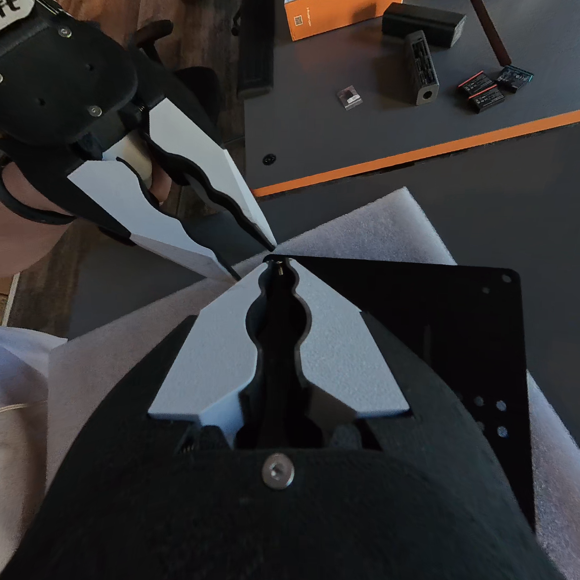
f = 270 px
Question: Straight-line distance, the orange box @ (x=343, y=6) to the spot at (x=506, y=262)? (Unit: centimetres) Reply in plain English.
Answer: Straight-line distance, the orange box @ (x=343, y=6) to the spot at (x=506, y=262): 88.0 cm.

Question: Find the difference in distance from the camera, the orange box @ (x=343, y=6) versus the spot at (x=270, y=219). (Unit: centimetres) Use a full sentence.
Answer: Depth-wise, the orange box @ (x=343, y=6) exceeds the spot at (x=270, y=219) by 48.1 cm.

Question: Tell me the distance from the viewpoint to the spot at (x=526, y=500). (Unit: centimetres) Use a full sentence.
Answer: From the lens, the spot at (x=526, y=500) is about 10.6 cm away.

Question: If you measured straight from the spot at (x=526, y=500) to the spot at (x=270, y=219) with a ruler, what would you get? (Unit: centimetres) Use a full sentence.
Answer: Measured point to point, the spot at (x=526, y=500) and the spot at (x=270, y=219) are 18.5 cm apart.

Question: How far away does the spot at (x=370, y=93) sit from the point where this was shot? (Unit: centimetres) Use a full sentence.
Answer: In camera coordinates, the spot at (x=370, y=93) has a depth of 63.0 cm.

